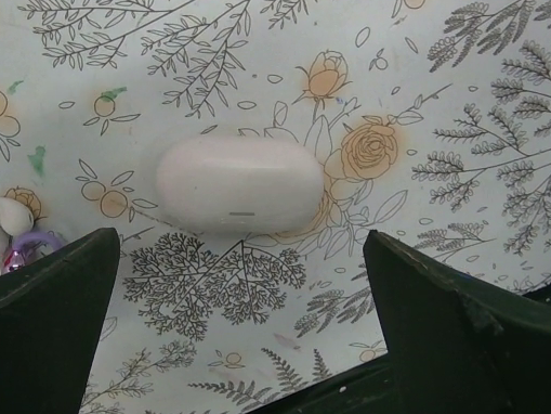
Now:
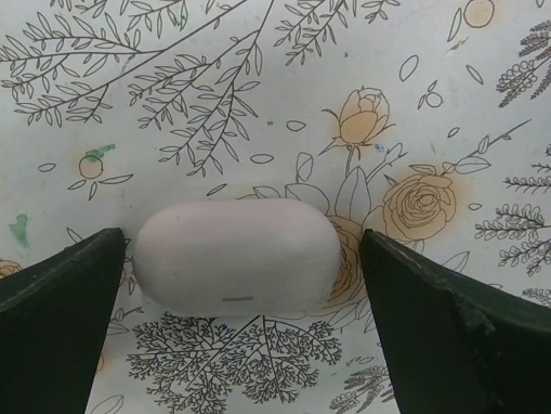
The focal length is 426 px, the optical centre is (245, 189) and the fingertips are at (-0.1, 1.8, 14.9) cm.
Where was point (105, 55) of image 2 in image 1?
[124, 12]
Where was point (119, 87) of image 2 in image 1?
[133, 39]
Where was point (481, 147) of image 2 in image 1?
[416, 104]
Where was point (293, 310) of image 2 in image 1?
[269, 238]
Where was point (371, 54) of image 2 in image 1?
[334, 24]
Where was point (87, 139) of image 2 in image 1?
[103, 81]
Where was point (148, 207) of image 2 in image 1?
[151, 143]
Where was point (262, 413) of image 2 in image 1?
[237, 333]
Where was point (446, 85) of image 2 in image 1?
[390, 52]
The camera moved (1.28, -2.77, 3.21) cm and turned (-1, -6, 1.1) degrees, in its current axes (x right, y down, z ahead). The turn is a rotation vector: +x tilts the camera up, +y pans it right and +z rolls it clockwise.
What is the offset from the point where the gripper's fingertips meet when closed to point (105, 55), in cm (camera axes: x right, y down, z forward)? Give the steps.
Same point in image 1: (124, 12)
Lens distortion: small
Corrected for the turn = (124, 12) rotated by (1, 6, -1.1) degrees = (167, 10)
Parallax in x = 167 - 105 = 62 px
Pixels from centre = 167 - 245 = -78 px
Depth = (focal length * move right - pixels from centre * move ahead) / parallax = (426 * 1.28 - (-78) * 3.21) / 62 = (545.28 - (-250.38)) / 62 = 795.66 / 62 = 12.8 cm
Right of the camera = (x - centre x) * depth / focal length = (105 - 245) * 12.8 / 426 = -4.2 cm
Down from the camera = (y - centre y) * depth / focal length = (55 - 189) * 12.8 / 426 = -4.0 cm
From the fingertips = (right, down, depth) - fingertips = (-4.2, -4.0, 12.8) - (-0.1, 1.8, 14.9) = (-4.1, -5.8, -2.1) cm
Is that point where the fingertips would close? no
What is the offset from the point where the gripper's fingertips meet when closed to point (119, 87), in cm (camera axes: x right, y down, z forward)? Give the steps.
Same point in image 1: (133, 39)
Lens distortion: small
Corrected for the turn = (133, 39) rotated by (1, 6, -1.1) degrees = (176, 36)
Parallax in x = 176 - 119 = 57 px
Pixels from centre = 176 - 245 = -69 px
Depth = (focal length * move right - pixels from centre * move ahead) / parallax = (426 * 1.28 - (-69) * 3.21) / 57 = (545.28 - (-221.49)) / 57 = 766.77 / 57 = 13.5 cm
Right of the camera = (x - centre x) * depth / focal length = (119 - 245) * 13.5 / 426 = -4.0 cm
Down from the camera = (y - centre y) * depth / focal length = (87 - 189) * 13.5 / 426 = -3.2 cm
From the fingertips = (right, down, depth) - fingertips = (-4.0, -3.2, 13.5) - (-0.1, 1.8, 14.9) = (-3.9, -5.0, -1.4) cm
Is that point where the fingertips would close? no
